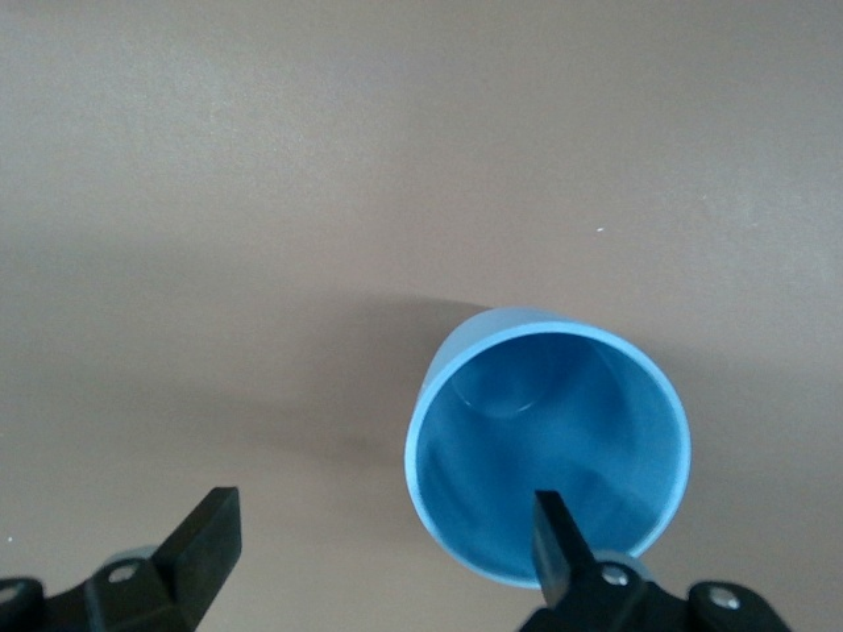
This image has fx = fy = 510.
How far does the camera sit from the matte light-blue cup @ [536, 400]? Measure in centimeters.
24.5 centimeters

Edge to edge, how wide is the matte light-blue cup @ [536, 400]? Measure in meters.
0.078 meters

